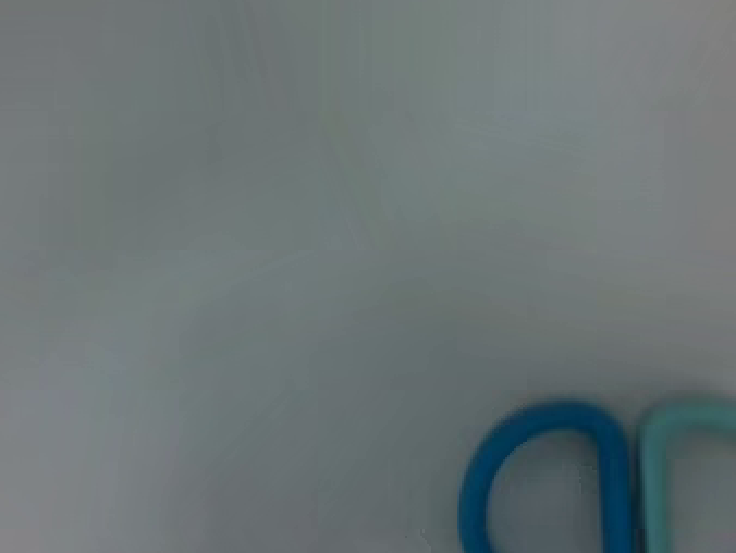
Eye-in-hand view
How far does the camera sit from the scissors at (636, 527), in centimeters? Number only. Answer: 20.3
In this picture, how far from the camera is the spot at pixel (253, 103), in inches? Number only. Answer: 8.2
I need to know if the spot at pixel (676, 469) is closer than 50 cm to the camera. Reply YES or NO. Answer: YES
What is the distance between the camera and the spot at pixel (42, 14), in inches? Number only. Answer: 8.3
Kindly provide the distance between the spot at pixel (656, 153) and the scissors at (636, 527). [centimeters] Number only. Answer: 5.7
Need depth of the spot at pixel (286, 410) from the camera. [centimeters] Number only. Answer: 20.8
